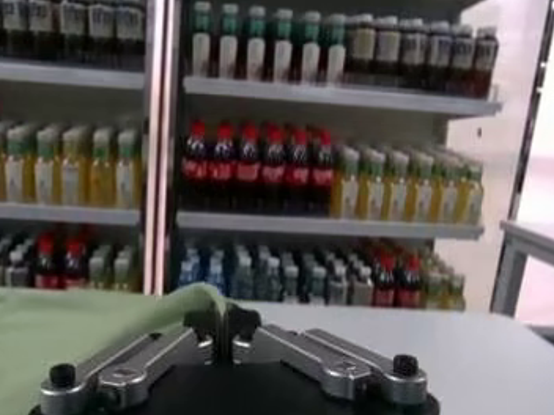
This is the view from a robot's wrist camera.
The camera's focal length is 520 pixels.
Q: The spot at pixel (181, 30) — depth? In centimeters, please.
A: 129.6cm
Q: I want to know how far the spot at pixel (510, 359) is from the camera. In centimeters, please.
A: 54.9cm
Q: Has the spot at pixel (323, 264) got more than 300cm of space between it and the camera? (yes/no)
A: no
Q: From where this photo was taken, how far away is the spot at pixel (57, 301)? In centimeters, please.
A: 56.3cm
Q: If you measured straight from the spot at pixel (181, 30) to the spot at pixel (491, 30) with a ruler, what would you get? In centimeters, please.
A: 86.3cm
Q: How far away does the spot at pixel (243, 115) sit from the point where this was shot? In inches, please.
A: 67.0in
